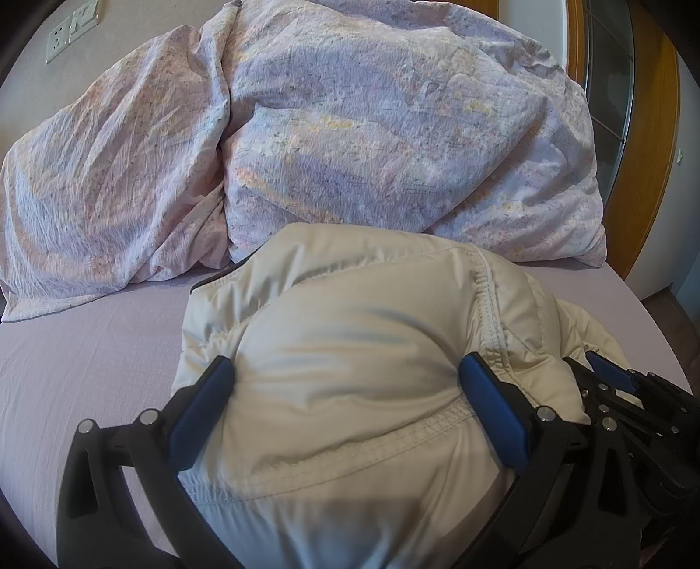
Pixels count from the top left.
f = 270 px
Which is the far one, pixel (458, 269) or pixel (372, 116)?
pixel (372, 116)
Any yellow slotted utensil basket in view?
no
